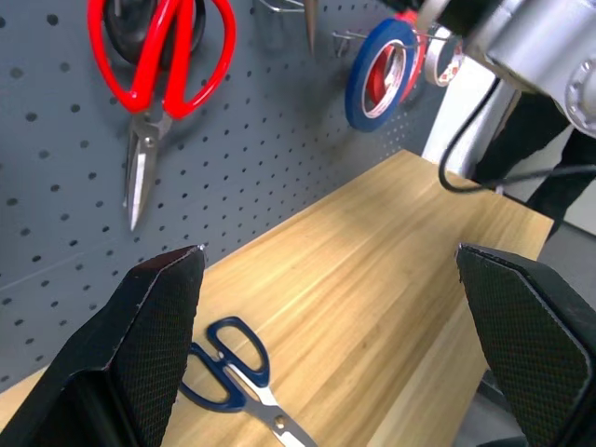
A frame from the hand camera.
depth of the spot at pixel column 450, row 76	57.9cm
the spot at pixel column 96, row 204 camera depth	26.0cm
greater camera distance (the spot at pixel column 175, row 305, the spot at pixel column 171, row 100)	the spot at pixel column 171, row 100
